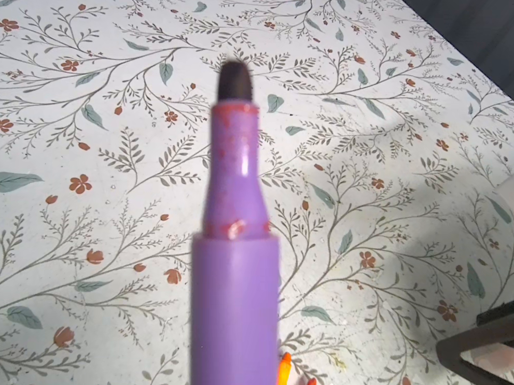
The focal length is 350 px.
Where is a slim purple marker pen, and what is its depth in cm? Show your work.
Position in the image: (235, 248)
Edge pixels: (191, 296), (277, 297)
Size in the image = sqrt((277 - 191)^2 + (297 - 296)^2) = 86 px
Actual size: about 1.4 cm
Depth = focal length * actual size / size in the image = 350 * 1.4 / 86 = 5.7 cm
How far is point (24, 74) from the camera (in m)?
0.313
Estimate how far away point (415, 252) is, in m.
0.319
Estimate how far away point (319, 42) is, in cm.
46.6
